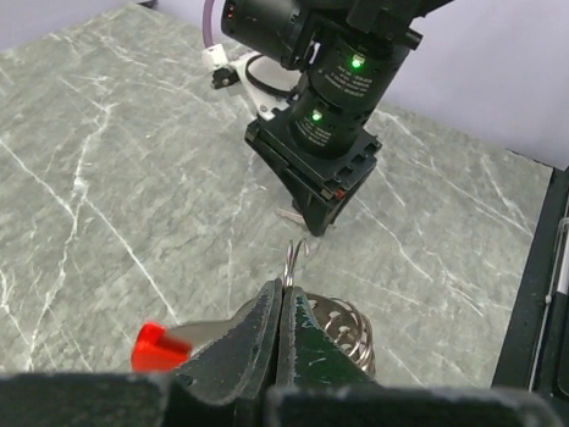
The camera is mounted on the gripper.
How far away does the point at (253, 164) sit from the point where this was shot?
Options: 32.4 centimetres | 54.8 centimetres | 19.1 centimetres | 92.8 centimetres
54.8 centimetres
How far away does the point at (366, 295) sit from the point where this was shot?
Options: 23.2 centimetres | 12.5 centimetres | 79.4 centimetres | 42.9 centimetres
42.9 centimetres
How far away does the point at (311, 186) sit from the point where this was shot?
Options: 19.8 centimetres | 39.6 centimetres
39.6 centimetres
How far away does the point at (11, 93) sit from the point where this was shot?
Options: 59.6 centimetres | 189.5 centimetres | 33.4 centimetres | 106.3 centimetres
59.6 centimetres
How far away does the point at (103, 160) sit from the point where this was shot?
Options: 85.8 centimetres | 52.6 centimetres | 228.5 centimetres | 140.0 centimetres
52.6 centimetres
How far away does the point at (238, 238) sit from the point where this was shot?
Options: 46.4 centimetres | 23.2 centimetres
46.4 centimetres
